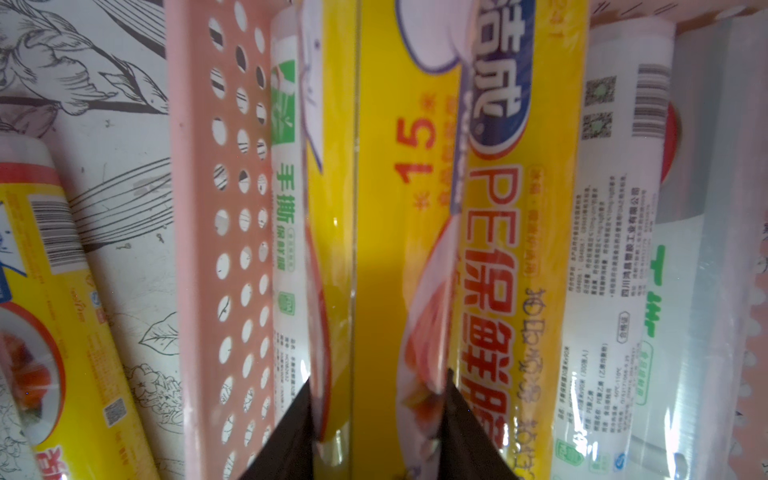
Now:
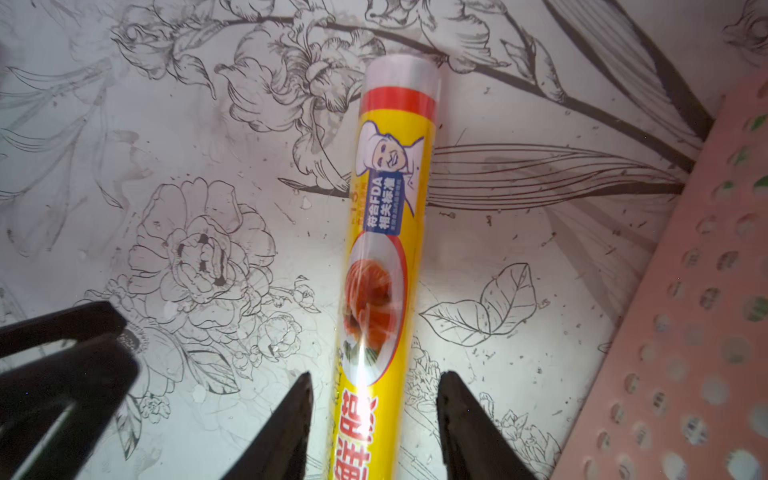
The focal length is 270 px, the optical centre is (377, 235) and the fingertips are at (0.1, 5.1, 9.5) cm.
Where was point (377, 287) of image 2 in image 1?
[11, 353]
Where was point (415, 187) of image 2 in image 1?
[12, 250]
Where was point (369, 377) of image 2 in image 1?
[42, 432]
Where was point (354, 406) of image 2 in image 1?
[45, 462]
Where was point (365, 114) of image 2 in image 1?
out of view
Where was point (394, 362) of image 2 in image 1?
[69, 409]
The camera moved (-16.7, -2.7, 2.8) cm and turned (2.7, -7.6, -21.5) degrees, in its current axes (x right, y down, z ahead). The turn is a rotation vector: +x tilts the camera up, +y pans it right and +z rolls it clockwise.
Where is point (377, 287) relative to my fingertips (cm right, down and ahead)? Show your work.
In image 1: (11, 353)
Lens distortion: small
With the camera's turn undone = (11, 353) rotated by (-2.7, 7.6, 21.5) degrees = (79, 232)
Parallax in x = 79 - 377 = -298 px
Pixels from centre = 79 - 377 = -298 px
Depth = (focal length * move right - pixels from centre * move ahead) / parallax = (270 * (-16.7) - (-298) * 2.8) / (-298) = (-4509 - (-834.4)) / (-298) = -3674.6 / (-298) = 12.3 cm
Right of the camera ≈ 0.0 cm
Down from the camera ≈ 2.2 cm
From the fingertips = (right, down, depth) - fingertips = (0.0, 2.2, 12.3) - (0.1, 5.1, 9.5) = (-0.1, -2.9, 2.8) cm
Would the fingertips close on that exact spot? no
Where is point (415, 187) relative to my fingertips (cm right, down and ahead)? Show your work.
In image 1: (12, 250)
Lens distortion: small
With the camera's turn undone = (12, 250) rotated by (-2.7, 7.6, 21.5) degrees = (114, 151)
Parallax in x = 114 - 415 = -301 px
Pixels from centre = 114 - 377 = -263 px
Depth = (focal length * move right - pixels from centre * move ahead) / parallax = (270 * (-16.7) - (-263) * 2.8) / (-301) = (-4509 - (-736.4)) / (-301) = -3772.6 / (-301) = 12.5 cm
Right of the camera = (x - centre x) * depth / focal length = (415 - 377) * 12.5 / 270 = 1.8 cm
Down from the camera = (y - centre y) * depth / focal length = (187 - 235) * 12.5 / 270 = -2.2 cm
From the fingertips = (right, down, depth) - fingertips = (1.8, -2.2, 12.5) - (0.1, 5.1, 9.5) = (1.7, -7.3, 3.0) cm
Would the fingertips close on that exact spot? no
